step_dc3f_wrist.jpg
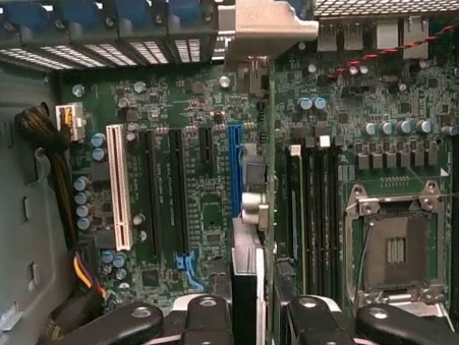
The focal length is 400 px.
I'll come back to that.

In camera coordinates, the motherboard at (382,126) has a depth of 11.0 inches.
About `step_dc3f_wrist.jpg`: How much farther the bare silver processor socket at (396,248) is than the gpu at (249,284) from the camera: 6.6 inches.
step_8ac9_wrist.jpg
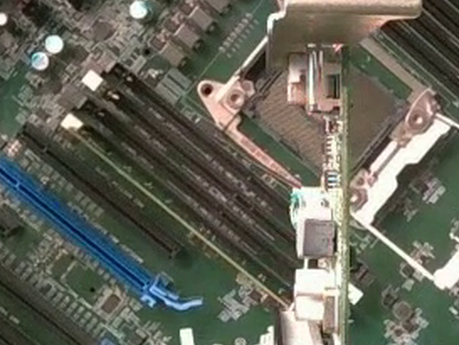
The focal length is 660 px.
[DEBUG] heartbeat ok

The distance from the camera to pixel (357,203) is 11.9 inches.
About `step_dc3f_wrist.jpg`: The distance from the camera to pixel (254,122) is 11.1 inches.
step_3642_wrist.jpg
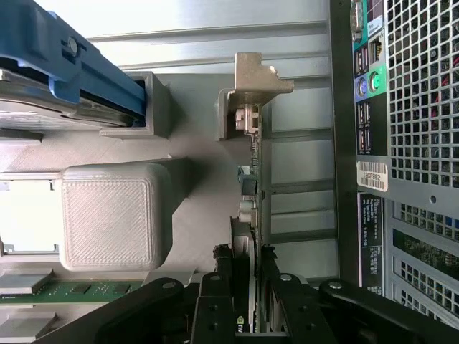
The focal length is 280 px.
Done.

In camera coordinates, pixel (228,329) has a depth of 2.9 inches.
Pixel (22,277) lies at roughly 8.1 inches from the camera.
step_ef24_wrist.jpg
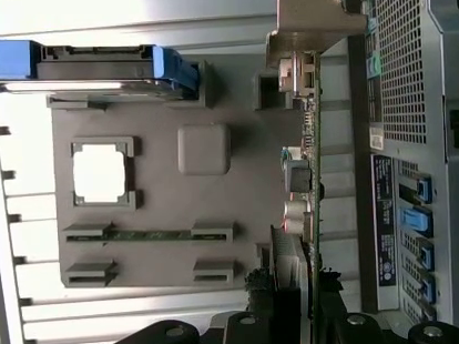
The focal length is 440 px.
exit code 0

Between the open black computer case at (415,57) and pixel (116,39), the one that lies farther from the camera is pixel (116,39).
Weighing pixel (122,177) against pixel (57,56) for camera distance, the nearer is pixel (57,56).
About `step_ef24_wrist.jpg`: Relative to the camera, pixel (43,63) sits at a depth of 9.5 inches.
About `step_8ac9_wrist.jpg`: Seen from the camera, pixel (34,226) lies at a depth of 12.4 inches.
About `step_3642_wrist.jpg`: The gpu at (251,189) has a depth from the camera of 6.2 inches.
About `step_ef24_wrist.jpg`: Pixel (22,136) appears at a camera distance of 16.1 inches.
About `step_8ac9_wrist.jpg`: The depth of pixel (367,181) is 12.0 inches.
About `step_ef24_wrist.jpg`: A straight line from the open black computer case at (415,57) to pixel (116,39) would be 10.2 inches long.
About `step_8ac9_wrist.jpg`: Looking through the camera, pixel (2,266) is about 12.4 inches away.
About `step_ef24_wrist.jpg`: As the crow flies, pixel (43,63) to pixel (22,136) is 7.5 inches.
